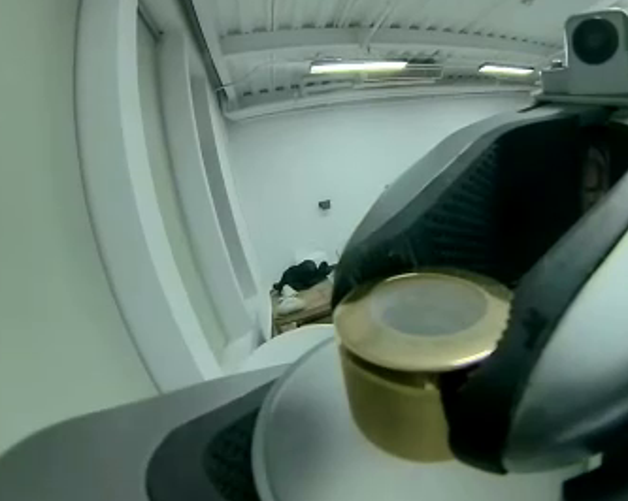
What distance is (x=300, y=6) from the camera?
2.10m

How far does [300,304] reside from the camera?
2.04 metres

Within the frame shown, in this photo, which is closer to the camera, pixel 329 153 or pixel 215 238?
pixel 215 238

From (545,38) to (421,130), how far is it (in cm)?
255.3

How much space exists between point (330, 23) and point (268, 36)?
630mm

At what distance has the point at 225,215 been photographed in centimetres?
285.1

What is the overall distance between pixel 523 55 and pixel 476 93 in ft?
4.17

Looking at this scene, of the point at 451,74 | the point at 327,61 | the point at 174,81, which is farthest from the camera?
the point at 451,74

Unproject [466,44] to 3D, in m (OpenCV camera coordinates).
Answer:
(1.758, -2.719, 2.752)

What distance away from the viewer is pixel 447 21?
244.0cm

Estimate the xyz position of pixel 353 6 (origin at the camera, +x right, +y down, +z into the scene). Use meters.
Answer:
(0.187, -2.267, 2.161)

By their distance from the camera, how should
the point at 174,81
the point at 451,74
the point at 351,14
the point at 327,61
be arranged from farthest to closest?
the point at 451,74 > the point at 327,61 > the point at 351,14 > the point at 174,81

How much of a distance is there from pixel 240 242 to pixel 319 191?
1.84m

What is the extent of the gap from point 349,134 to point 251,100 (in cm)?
152.5

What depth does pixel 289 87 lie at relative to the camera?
4.01m

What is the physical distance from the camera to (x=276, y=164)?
13.795 ft

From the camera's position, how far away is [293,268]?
2509 mm

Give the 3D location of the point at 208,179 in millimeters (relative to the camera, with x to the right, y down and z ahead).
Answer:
(-1011, -641, 2752)

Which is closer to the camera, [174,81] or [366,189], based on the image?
[174,81]

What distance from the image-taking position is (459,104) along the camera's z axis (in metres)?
4.29

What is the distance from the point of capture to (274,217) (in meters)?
4.35

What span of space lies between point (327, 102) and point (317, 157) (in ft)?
2.69
